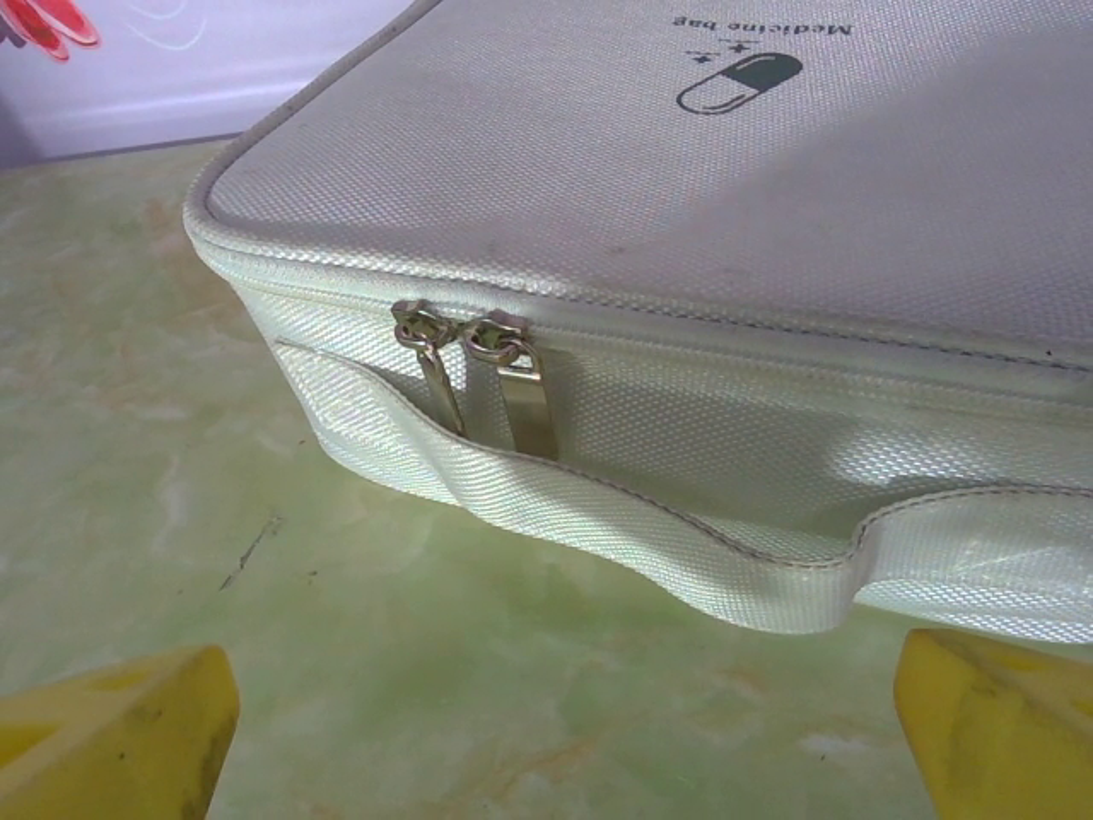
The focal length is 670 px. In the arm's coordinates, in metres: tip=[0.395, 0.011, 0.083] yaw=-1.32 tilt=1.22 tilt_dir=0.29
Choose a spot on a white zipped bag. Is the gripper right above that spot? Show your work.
White zipped bag: at (683, 205)
Where the gripper would land: (600, 810)
Offset right in the image ≈ 0.028 m
Offset up in the image ≈ 0.082 m
Image right, in the arm's axes = (cos(yaw), sin(yaw)) = (cos(-1.32), sin(-1.32)) = (0.248, -0.969)
Image up, in the arm's axes = (-sin(yaw), cos(yaw)) = (0.969, 0.248)
Move = offset right × image right + offset up × image up = 0.028 × (0.248, -0.969) + 0.082 × (0.969, 0.248) = (0.086, -0.007) m
Target = tip + move = (0.395, 0.011) + (0.086, -0.007) = (0.481, 0.004) m
Distance to move = √(0.086² + (-0.007)²) = 0.086 m
Lined up (within 0.02 m)? 0.086 ≥ 0.02, so no
